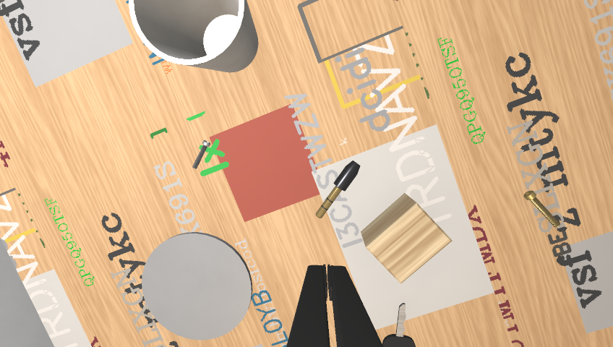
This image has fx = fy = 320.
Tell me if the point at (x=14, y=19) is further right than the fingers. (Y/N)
N
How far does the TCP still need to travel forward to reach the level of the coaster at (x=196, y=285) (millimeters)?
118
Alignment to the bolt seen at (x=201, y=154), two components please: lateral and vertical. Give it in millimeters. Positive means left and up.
96, 23
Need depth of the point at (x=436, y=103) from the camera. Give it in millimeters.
253
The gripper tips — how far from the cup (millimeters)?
203
